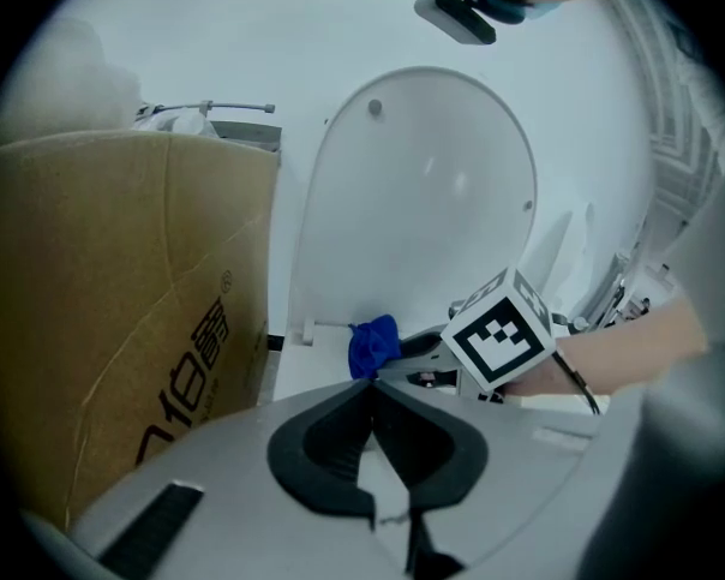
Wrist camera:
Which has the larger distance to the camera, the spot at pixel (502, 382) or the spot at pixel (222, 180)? spot at pixel (222, 180)
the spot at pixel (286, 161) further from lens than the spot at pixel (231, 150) yes
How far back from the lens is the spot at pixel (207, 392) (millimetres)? 185
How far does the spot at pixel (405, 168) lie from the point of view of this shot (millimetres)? 182
